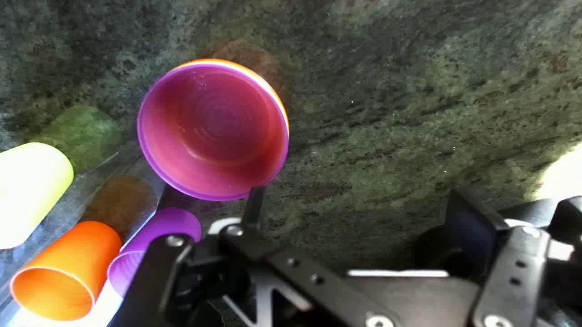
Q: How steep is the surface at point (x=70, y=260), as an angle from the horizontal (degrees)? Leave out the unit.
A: 82
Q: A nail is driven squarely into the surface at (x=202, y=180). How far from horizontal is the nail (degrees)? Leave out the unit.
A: 6
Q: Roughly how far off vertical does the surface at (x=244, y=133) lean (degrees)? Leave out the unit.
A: 86
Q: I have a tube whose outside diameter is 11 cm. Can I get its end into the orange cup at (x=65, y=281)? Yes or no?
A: No.
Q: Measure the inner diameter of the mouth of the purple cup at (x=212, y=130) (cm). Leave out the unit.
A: 11
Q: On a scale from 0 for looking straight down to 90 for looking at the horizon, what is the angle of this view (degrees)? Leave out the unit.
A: 28
